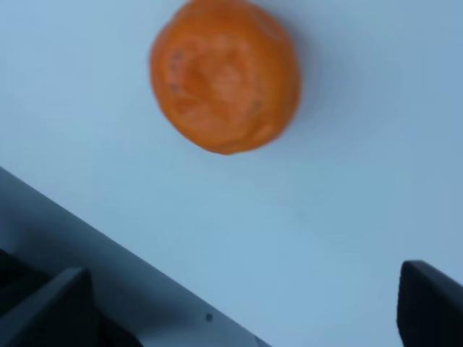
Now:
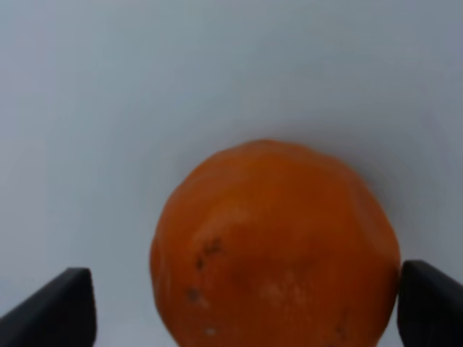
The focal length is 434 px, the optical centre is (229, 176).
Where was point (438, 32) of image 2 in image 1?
out of view
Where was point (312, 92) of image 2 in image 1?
out of view
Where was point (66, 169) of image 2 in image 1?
[94, 73]
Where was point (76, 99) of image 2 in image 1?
[90, 24]
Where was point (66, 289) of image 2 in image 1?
on the gripper
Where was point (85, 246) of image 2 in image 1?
[117, 124]
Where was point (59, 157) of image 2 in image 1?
[88, 66]
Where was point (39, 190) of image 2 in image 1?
[81, 92]
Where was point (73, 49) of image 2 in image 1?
out of view
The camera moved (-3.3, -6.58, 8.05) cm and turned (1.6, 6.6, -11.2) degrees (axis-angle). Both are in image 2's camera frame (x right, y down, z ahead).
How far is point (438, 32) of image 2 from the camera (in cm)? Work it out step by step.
Same point in image 1: out of view, so can't triangulate
Depth ≈ 14.1 cm
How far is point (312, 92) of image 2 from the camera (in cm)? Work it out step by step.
Same point in image 1: out of view, so can't triangulate
Depth ≈ 14.8 cm
